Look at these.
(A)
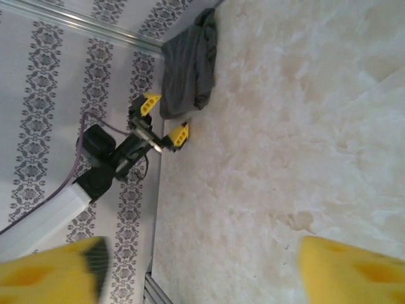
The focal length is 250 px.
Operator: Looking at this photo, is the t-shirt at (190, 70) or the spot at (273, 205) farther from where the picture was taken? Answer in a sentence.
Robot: Of the t-shirt at (190, 70) and the spot at (273, 205), the camera is farther from the t-shirt at (190, 70).
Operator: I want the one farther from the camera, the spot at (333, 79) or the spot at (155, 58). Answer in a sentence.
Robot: Between the spot at (155, 58) and the spot at (333, 79), the one that lies farther from the camera is the spot at (155, 58).
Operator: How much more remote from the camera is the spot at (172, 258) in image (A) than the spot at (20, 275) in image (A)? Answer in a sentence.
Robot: The spot at (172, 258) in image (A) sits deeper in the scene than the spot at (20, 275) in image (A), by 0.571m.
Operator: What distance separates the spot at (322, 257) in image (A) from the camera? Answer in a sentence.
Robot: From where the picture was taken, the spot at (322, 257) in image (A) is about 0.074m away.
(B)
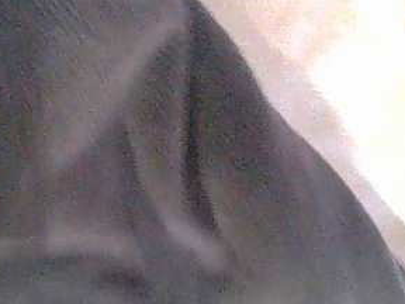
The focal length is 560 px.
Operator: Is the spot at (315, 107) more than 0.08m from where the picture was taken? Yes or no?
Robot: Yes
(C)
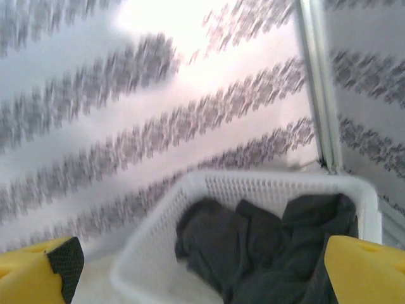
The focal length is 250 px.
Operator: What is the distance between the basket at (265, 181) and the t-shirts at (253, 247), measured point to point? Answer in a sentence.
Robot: The actual distance between the basket at (265, 181) and the t-shirts at (253, 247) is close to 0.116m.
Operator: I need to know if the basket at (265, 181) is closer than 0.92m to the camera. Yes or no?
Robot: Yes
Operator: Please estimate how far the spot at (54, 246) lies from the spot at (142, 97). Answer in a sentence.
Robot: The actual distance between the spot at (54, 246) and the spot at (142, 97) is close to 0.411m.
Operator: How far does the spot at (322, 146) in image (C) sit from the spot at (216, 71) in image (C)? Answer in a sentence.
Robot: Measured in 3D, the distance from the spot at (216, 71) in image (C) to the spot at (322, 146) in image (C) is 0.303m.
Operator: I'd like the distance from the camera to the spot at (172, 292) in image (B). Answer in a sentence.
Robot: Along the camera's viewing axis, the spot at (172, 292) in image (B) is 0.130m out.
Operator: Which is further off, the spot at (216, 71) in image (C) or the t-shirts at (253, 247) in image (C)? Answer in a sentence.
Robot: Out of the spot at (216, 71) in image (C) and the t-shirts at (253, 247) in image (C), the one further from the camera is the spot at (216, 71) in image (C).
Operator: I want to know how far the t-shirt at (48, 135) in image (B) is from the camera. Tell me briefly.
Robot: The t-shirt at (48, 135) in image (B) sits 0.111m from the camera.
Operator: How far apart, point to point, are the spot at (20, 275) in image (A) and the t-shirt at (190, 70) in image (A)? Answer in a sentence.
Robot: The vector from the spot at (20, 275) in image (A) to the t-shirt at (190, 70) in image (A) has a length of 0.531m.
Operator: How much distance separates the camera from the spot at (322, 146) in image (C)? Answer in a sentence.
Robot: The distance from the camera to the spot at (322, 146) in image (C) is 0.567m.
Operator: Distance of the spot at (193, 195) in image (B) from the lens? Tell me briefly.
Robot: The spot at (193, 195) in image (B) sits 0.131m from the camera.
